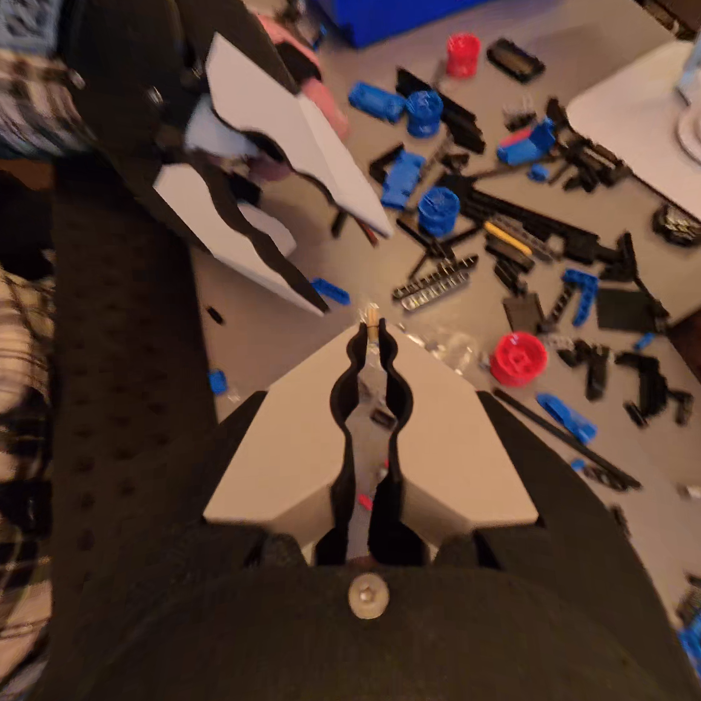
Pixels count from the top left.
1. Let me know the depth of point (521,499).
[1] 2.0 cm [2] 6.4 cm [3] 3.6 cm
2
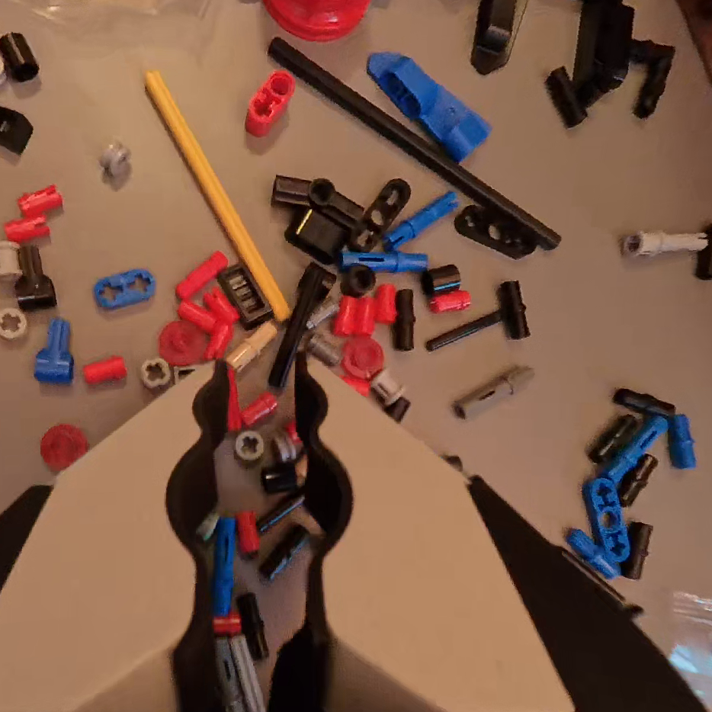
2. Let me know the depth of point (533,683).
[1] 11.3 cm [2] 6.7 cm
2
